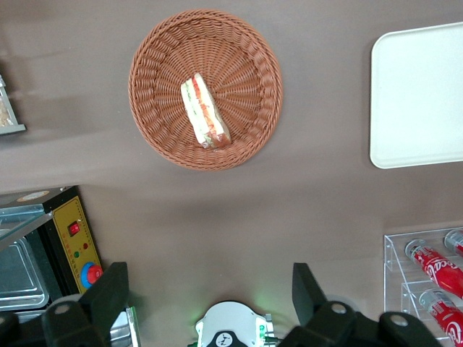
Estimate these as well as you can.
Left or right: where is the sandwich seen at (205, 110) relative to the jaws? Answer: Left
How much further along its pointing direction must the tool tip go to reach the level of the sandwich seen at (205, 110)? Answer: 36.8 centimetres
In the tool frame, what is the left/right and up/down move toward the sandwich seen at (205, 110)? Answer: Left by 3.6 centimetres; up by 11.3 centimetres
